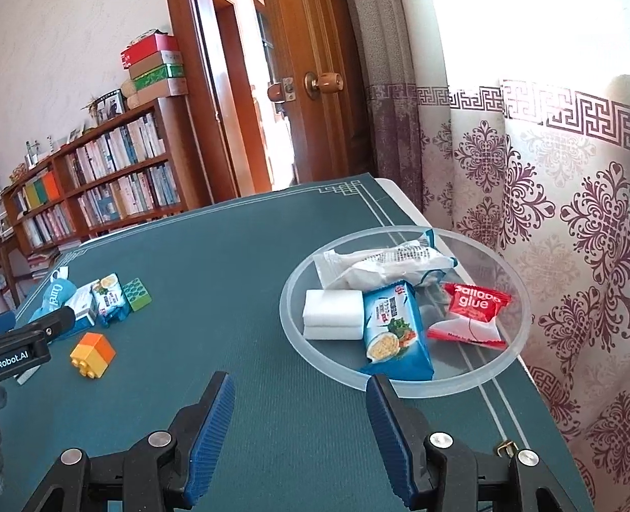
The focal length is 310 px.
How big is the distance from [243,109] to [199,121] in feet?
3.63

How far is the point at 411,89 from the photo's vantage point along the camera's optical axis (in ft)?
2.54

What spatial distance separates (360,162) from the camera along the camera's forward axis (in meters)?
1.00

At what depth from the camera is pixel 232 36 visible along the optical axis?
2.00 metres

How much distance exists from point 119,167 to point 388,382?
1665 mm

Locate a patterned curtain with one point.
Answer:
(602, 258)

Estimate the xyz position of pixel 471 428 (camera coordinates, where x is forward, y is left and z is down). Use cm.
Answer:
(17.2, -11.2, 11.5)

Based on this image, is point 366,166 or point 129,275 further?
point 366,166

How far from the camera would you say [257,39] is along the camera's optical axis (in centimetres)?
242.6

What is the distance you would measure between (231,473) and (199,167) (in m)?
1.49

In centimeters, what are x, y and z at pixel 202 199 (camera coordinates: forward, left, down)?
(145.5, 54.5, -28.7)

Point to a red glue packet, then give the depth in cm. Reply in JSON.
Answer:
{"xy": [473, 316], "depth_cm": 23.2}

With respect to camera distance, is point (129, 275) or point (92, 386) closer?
point (92, 386)

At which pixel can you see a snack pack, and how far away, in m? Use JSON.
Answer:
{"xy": [394, 334], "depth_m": 0.226}

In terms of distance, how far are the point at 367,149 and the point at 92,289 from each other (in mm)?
950

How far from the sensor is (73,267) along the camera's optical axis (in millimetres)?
531

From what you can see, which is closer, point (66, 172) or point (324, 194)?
point (324, 194)

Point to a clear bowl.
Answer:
(508, 359)

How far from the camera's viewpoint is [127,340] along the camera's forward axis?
308mm

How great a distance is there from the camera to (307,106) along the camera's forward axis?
26.01 inches

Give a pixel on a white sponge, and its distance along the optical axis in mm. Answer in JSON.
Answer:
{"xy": [332, 314], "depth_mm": 249}

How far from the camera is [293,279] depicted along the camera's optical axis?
0.30 meters
